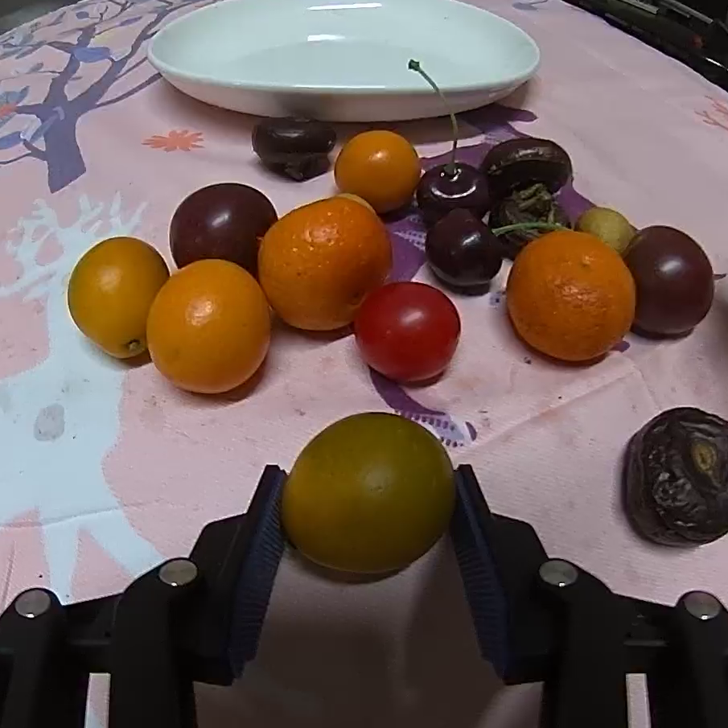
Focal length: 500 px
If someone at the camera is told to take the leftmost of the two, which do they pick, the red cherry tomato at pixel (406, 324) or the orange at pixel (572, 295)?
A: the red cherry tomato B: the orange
A: the red cherry tomato
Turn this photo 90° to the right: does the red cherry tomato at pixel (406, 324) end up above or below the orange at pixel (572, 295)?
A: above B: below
A: above
